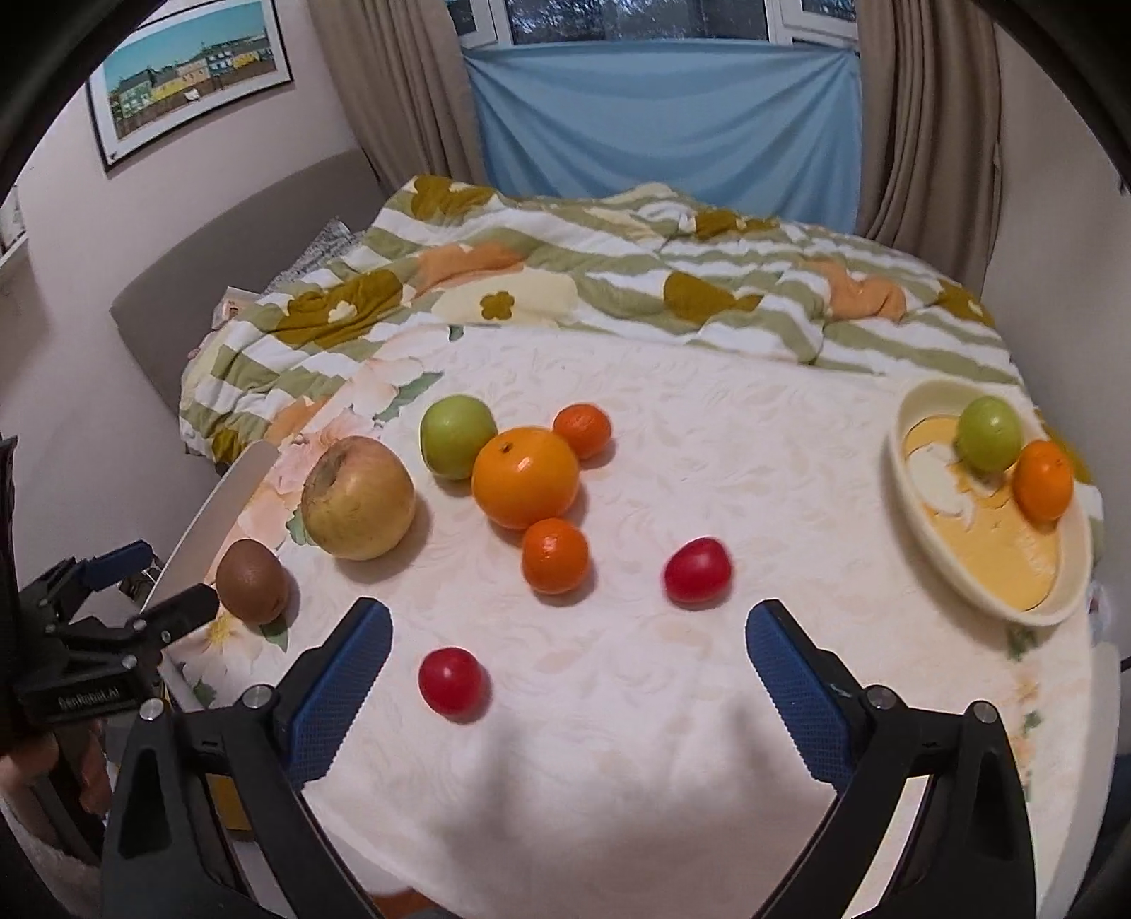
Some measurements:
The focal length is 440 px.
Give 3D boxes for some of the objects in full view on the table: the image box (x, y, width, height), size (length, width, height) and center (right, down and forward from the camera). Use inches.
1. red tomato: [418, 648, 68, 70], [1.1, 1.1, 1.0], [-2.0, 4.1, 7.0] in
2. red tomato: [663, 537, 70, 67], [1.2, 1.0, 0.9], [2.5, 2.2, 7.7] in
3. large orange: [522, 518, 68, 77], [1.2, 1.2, 1.3], [-0.2, 2.0, 8.2] in
4. large orange: [471, 427, 109, 102], [2.1, 1.6, 1.8], [-0.7, 0.7, 9.1] in

